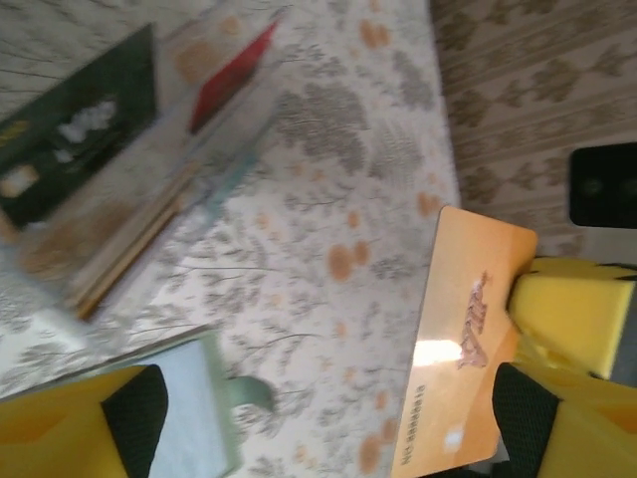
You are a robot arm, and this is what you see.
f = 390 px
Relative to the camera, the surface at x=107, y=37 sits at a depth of 10 inches.
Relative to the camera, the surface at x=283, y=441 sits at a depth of 13 inches.
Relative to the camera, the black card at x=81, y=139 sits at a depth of 6 inches.
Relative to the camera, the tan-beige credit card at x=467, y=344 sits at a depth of 5 inches.
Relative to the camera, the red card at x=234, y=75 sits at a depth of 9 inches.
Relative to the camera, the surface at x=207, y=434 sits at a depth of 10 inches.
